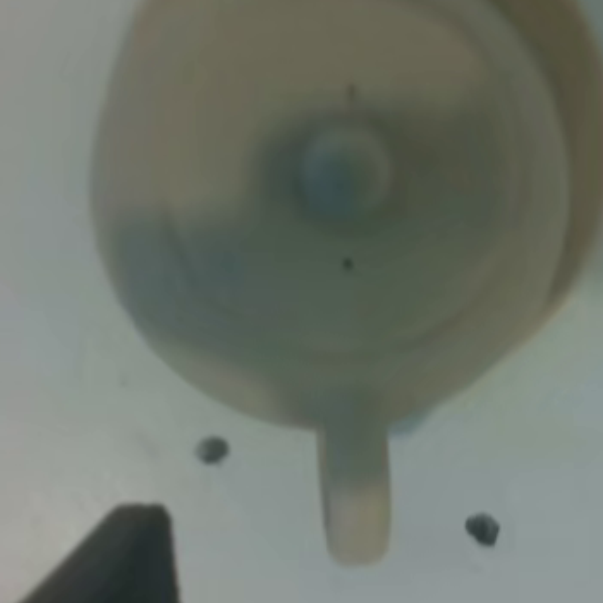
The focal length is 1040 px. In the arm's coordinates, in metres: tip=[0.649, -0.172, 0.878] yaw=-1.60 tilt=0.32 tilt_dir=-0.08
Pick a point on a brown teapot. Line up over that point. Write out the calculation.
Brown teapot: pixel (346, 191)
Where the gripper would land: (340, 368)
Gap right in the image ≈ 0.001 m
Gap up in the image ≈ 0.041 m
Image right, in the arm's axes = (cos(yaw), sin(yaw)) = (cos(-1.60), sin(-1.60)) = (-0.029, -1.000)
Image up, in the arm's axes = (-sin(yaw), cos(yaw)) = (1.000, -0.029)
Move = gap right × image right + gap up × image up = 0.001 × (-0.029, -1.000) + 0.041 × (1.000, -0.029) = (0.041, -0.002) m
Target = tip + move = (0.649, -0.172) + (0.041, -0.002) = (0.690, -0.174) m
Distance to move = √(0.041² + (-0.002)²) = 0.041 m
Lined up already (within 0.02 m)? 0.041 ≥ 0.02, so no
